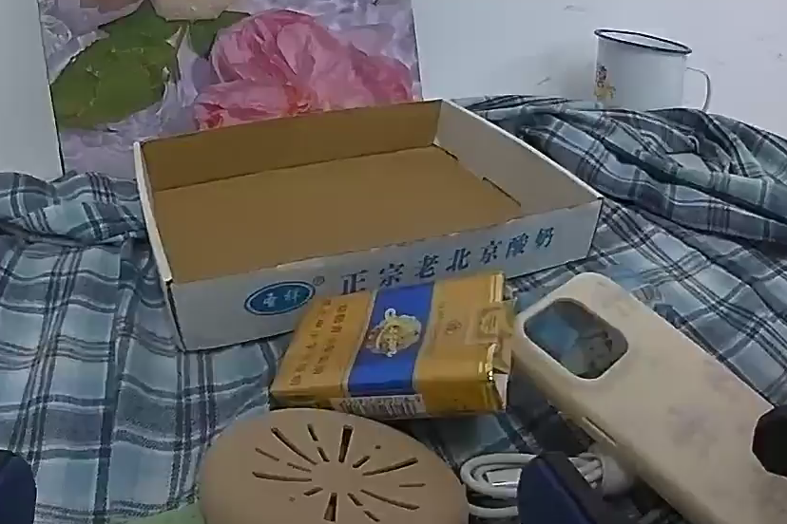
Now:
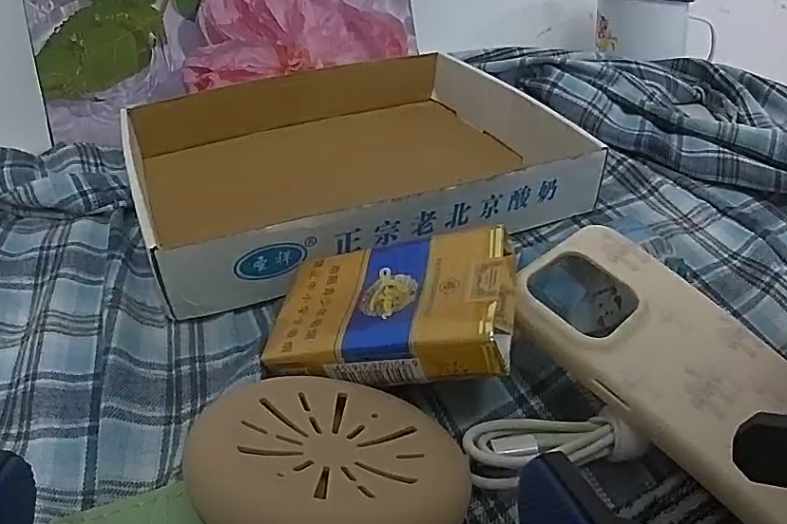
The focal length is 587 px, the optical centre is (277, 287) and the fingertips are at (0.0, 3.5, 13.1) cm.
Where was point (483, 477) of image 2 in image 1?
[479, 506]
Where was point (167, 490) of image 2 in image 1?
[180, 511]
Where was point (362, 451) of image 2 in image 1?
[367, 479]
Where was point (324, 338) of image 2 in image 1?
[332, 373]
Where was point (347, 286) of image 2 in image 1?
[353, 325]
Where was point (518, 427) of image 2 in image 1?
[512, 461]
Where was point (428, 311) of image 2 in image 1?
[431, 351]
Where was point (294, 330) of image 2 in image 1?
[302, 365]
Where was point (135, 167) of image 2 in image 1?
[148, 200]
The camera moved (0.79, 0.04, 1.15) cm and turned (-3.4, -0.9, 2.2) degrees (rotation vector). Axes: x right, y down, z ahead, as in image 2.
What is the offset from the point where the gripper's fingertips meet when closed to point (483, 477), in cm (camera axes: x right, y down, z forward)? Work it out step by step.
Match in image 1: (479, 506)
Lens distortion: too large to triangulate
Estimated depth ≈ 16.7 cm
Right of the camera ≈ 6.4 cm
Down from the camera ≈ 5.9 cm
Offset = (right, down, depth) − fingertips = (6.4, 5.9, 16.7) − (0.0, 3.5, 13.1) = (6.4, 2.4, 3.6) cm
Is that point where the fingertips would close? no
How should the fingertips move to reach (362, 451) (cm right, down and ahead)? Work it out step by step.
Match in image 1: (367, 479)
Lens distortion: too large to triangulate
Estimated depth ≈ 16.3 cm
Right of the camera ≈ 2.4 cm
Down from the camera ≈ 4.7 cm
Offset = (right, down, depth) − fingertips = (2.4, 4.7, 16.3) − (0.0, 3.5, 13.1) = (2.4, 1.2, 3.2) cm
Is that point where the fingertips would close? no
